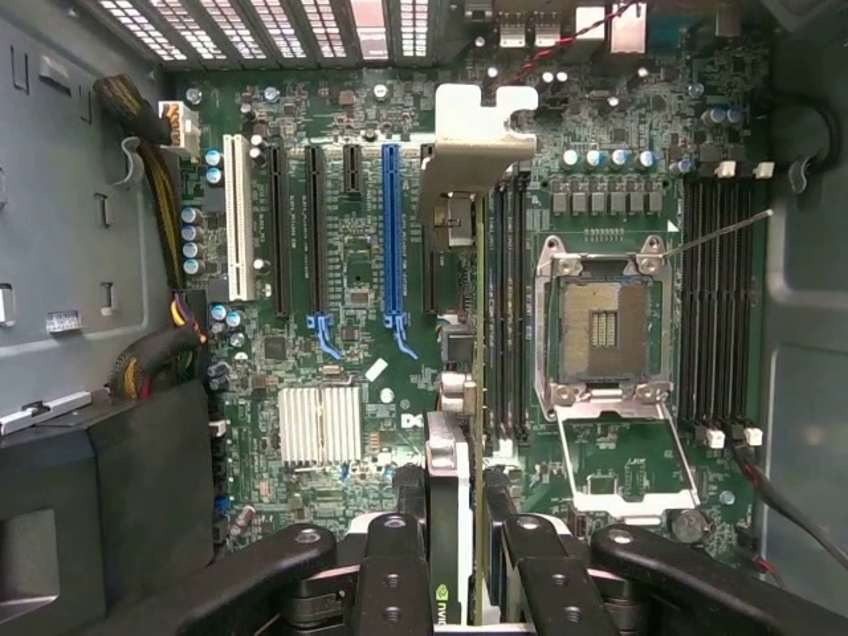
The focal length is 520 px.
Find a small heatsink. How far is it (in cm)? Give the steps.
Pixel: (321, 424)
Edges: (280, 424), (359, 424)
Size in pixels = 359 - 280 = 79 px
Real size ≈ 4.4 cm
Distance = focal length * real size / size in pixels = 520 * 4.4 / 79 = 29.0 cm
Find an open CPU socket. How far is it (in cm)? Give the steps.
Pixel: (598, 318)
Edges: (536, 387), (670, 372)
Size in pixels = sqrt((670 - 536)^2 + (387 - 372)^2) = 135 px
Real size ≈ 7.6 cm
Distance = focal length * real size / size in pixels = 520 * 7.6 / 135 = 29.3 cm
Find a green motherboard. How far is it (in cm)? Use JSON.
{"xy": [358, 264], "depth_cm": 28.6}
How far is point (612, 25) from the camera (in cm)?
25.0
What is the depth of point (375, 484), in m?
0.296
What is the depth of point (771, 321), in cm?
28.7
